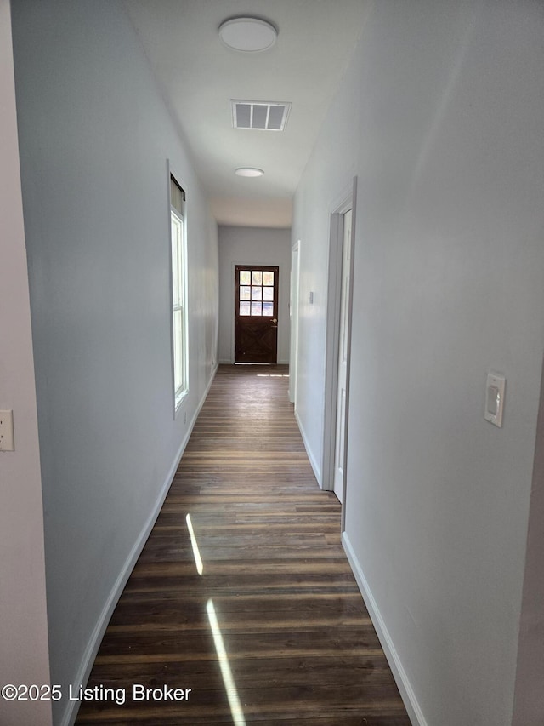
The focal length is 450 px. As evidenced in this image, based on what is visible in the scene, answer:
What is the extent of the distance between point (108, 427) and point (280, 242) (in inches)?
300

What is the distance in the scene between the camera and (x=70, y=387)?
1.48 meters

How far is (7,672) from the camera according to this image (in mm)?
1362

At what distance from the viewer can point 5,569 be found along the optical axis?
1315 millimetres

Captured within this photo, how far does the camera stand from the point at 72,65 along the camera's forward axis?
4.91 ft

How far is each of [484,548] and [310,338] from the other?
3177mm

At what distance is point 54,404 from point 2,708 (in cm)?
93

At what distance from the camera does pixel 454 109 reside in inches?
49.4

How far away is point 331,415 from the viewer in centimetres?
330

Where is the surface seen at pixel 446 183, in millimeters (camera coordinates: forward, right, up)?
(1304, 501, 515)

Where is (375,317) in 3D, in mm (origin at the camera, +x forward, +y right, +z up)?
(2039, 463, 206)

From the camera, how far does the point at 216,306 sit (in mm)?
8336

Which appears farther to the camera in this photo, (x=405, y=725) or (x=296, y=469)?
(x=296, y=469)

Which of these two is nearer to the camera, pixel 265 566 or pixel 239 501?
pixel 265 566

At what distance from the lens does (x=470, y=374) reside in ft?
3.80

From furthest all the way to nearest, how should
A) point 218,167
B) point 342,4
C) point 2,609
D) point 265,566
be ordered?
point 218,167
point 265,566
point 342,4
point 2,609

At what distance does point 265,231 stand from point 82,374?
7820 millimetres

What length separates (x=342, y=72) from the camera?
263 centimetres

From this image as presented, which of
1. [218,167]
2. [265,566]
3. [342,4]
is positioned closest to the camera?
[342,4]

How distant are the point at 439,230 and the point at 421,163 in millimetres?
293

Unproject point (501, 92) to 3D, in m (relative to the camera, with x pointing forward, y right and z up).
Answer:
(1.01, 0.51, 0.60)

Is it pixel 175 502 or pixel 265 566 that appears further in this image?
pixel 175 502

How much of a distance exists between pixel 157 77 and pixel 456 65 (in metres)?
2.11
